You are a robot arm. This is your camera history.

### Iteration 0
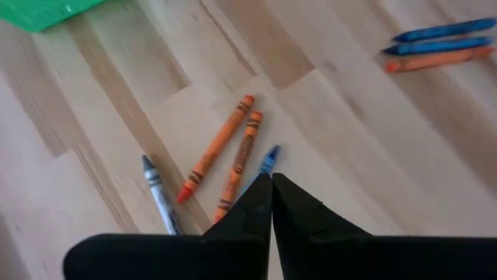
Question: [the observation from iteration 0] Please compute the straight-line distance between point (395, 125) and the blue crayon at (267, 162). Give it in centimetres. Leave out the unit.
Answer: 10.5


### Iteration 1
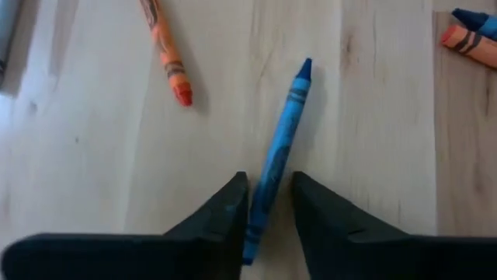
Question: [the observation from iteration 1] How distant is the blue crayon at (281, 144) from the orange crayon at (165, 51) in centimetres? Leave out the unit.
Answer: 6.4


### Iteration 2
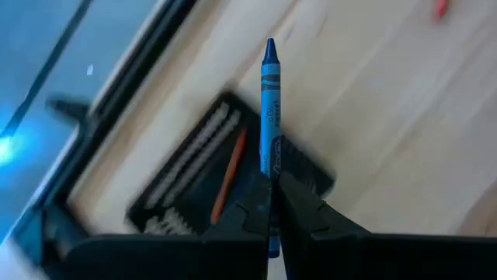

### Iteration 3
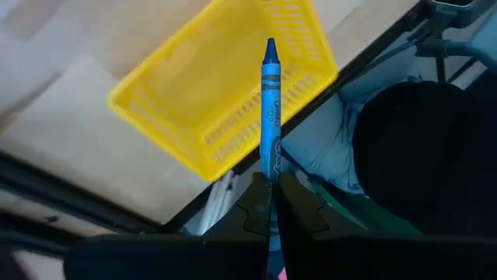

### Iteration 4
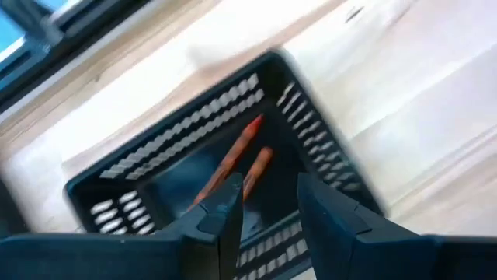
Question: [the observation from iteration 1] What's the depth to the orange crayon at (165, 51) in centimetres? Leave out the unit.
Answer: 10.8

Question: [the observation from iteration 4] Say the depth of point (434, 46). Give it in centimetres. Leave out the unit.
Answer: 18.2

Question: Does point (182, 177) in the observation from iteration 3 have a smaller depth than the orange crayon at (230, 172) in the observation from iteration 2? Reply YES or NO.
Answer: NO

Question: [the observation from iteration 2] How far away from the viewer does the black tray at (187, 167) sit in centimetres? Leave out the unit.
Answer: 24.2

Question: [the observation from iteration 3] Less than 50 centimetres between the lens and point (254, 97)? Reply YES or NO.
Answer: YES

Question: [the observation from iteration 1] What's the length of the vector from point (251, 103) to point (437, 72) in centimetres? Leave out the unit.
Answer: 8.4

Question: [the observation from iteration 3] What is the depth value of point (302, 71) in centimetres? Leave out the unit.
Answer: 24.5

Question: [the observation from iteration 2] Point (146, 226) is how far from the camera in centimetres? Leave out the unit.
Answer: 23.4

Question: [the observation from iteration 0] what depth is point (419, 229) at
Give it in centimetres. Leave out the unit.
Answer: 17.4

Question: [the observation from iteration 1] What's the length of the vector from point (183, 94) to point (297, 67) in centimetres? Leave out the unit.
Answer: 5.1

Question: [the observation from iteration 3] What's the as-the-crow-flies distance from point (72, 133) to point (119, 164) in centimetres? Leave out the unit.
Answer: 5.0

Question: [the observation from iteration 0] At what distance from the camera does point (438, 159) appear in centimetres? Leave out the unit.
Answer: 18.7

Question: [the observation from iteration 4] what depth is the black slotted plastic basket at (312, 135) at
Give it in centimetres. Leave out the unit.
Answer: 16.0

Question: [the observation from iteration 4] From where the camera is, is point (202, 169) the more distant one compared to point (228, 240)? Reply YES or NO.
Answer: YES

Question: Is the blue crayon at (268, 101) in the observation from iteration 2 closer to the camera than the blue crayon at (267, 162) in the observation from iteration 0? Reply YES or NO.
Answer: YES

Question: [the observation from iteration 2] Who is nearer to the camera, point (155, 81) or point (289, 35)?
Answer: point (289, 35)

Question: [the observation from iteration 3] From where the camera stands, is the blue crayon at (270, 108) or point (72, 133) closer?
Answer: blue crayon at (270, 108)

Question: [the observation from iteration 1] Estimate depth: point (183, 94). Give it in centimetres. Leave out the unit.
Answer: 10.6

